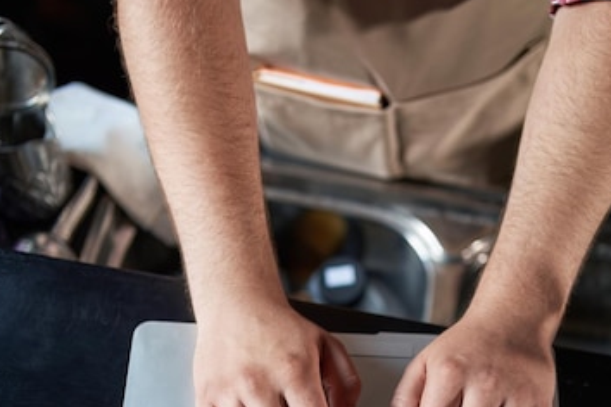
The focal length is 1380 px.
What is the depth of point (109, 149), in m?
1.258
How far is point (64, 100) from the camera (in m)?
1.284
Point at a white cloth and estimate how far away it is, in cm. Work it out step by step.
Location: (111, 152)
Edge pixels: (64, 85), (176, 244)
Size in the image = √((176 - 64)² + (244 - 85)²) = 194 px
Physical size ≈ 17.8 cm
Distance = focal length · physical size / size in the image = 1380 · 17.8 / 194 = 126.6 cm
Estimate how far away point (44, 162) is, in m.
1.182
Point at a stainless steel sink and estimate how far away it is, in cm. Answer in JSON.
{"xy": [603, 304], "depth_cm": 134.2}
